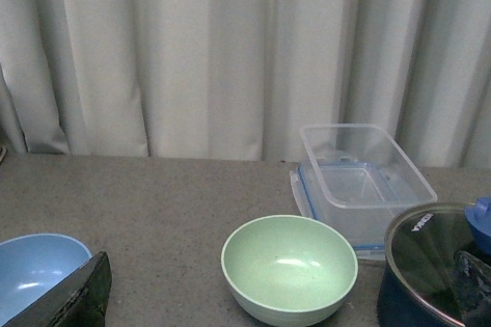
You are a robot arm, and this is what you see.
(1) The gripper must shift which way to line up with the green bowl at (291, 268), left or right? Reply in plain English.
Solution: Aligning the TCP with the green bowl at (291, 268) requires a shift to the right.
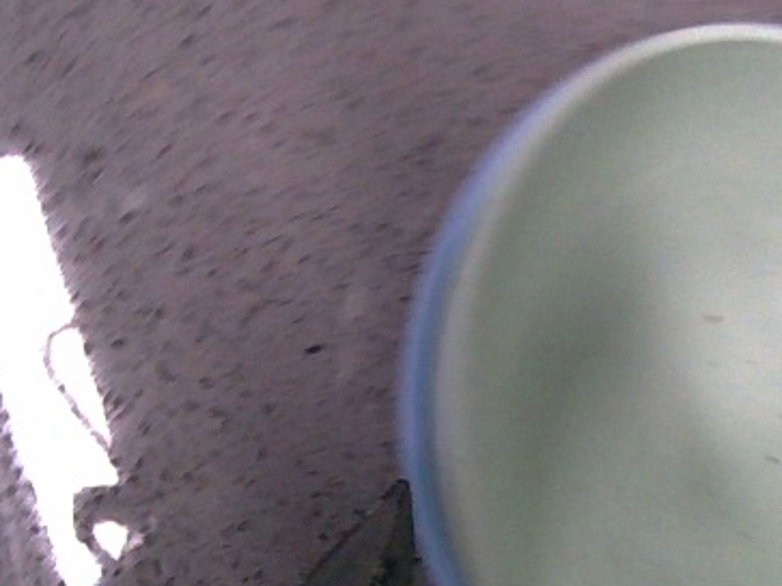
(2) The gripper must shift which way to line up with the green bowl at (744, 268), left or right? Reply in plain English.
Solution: Aligning the TCP with the green bowl at (744, 268) requires a shift to the right.
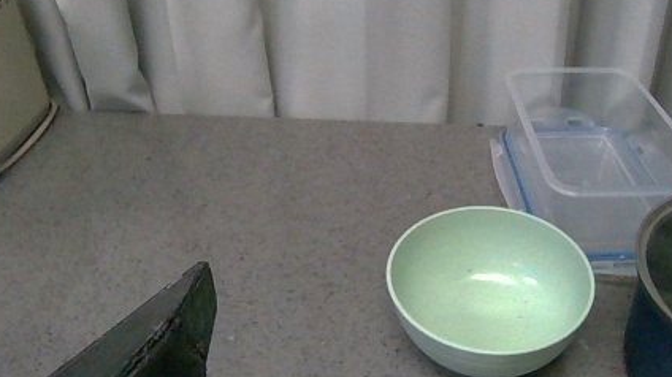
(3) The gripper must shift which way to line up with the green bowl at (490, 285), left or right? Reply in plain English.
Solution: Aligning the TCP with the green bowl at (490, 285) requires a shift to the right.
